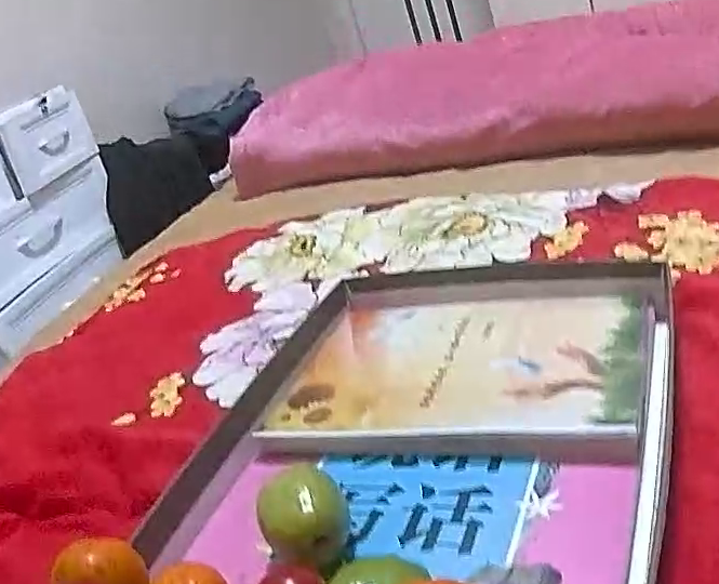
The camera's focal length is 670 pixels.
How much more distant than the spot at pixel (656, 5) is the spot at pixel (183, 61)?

142.5 cm

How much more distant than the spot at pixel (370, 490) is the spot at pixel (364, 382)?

7.5 cm

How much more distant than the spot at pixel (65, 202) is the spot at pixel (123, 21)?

68.2 cm

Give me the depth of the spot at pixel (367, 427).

33.2 cm

